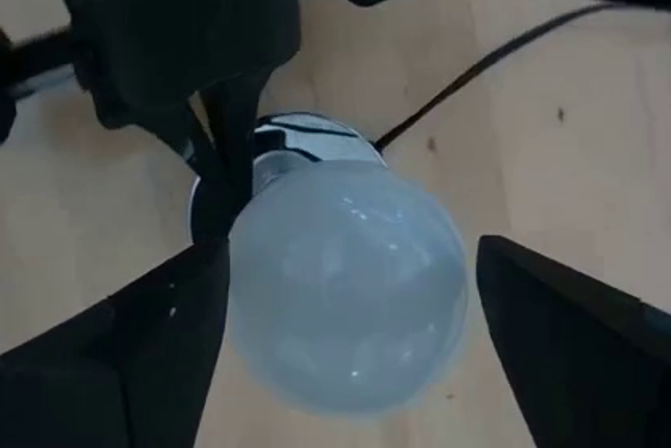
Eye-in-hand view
- how far away is the bulb at x=349, y=269 from the camera in this shot
Measure in cm.
= 11.2
- Q: in the end effector's frame, how should the end effector translate to align with the bulb at x=349, y=269 (cm)? Positive means right and up.
= (-0.1, -0.5)
